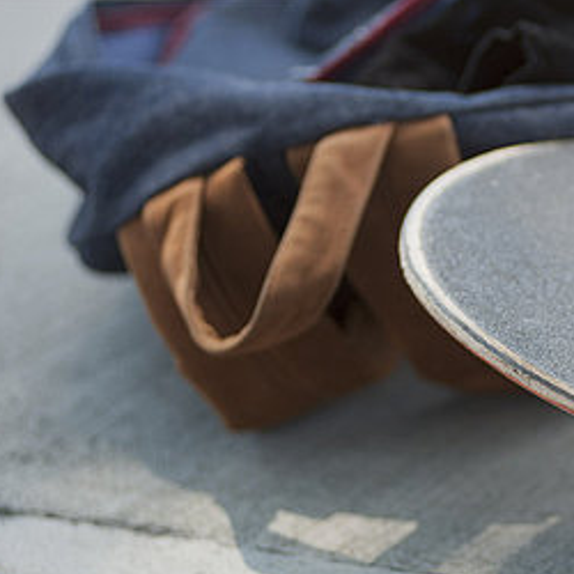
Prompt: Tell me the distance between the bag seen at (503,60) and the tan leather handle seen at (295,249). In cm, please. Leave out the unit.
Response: 14.5

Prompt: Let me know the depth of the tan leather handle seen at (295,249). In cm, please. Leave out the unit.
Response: 96.3

